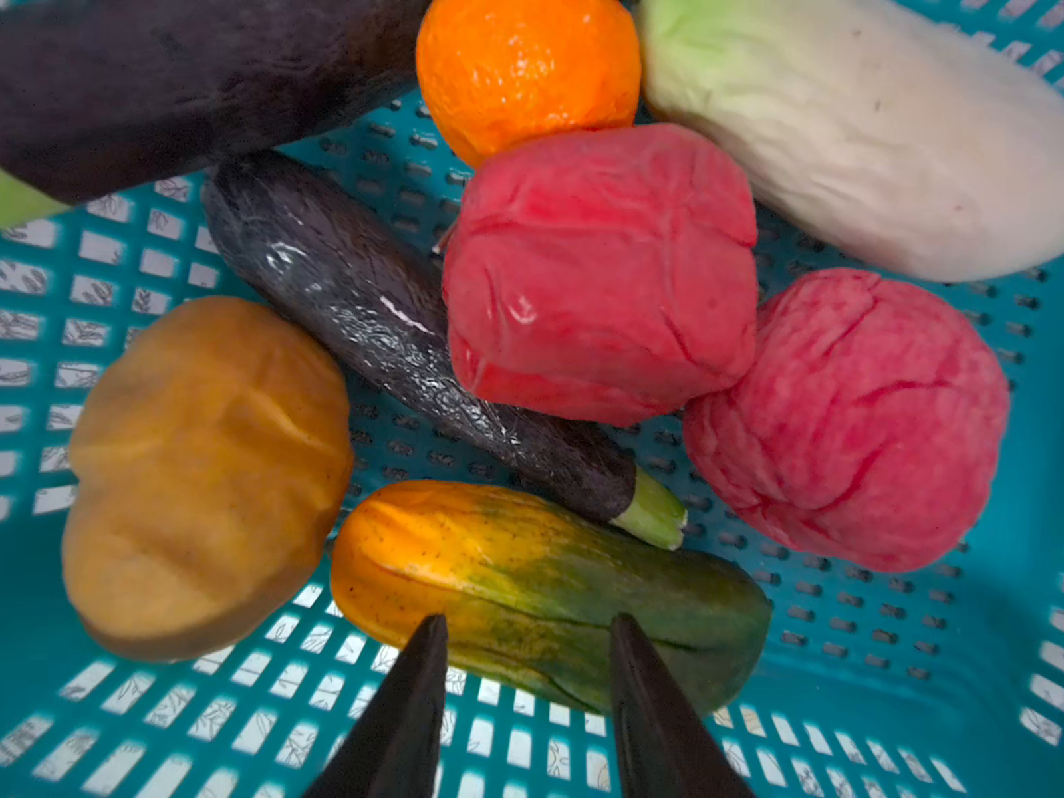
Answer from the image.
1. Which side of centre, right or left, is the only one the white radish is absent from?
left
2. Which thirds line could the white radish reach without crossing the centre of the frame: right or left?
right
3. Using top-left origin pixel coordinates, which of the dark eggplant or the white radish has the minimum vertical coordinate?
the white radish
